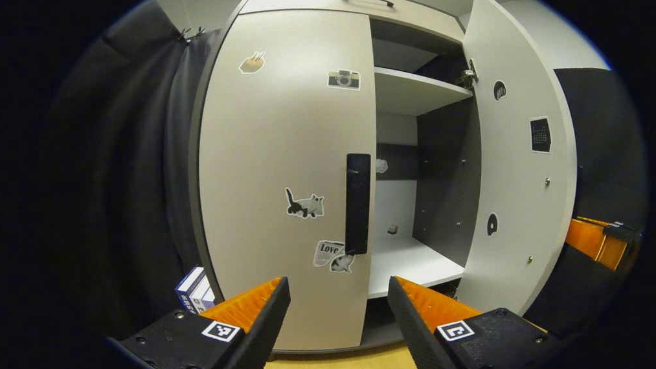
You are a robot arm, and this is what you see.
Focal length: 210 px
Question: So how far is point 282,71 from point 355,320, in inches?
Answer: roughly 18.9 in

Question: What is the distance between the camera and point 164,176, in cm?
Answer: roughly 50.4 cm

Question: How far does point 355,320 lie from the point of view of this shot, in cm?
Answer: roughly 30.3 cm

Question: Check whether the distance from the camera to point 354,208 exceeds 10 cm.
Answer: yes

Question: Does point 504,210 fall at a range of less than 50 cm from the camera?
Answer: yes

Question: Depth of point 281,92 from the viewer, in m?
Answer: roughly 0.245 m

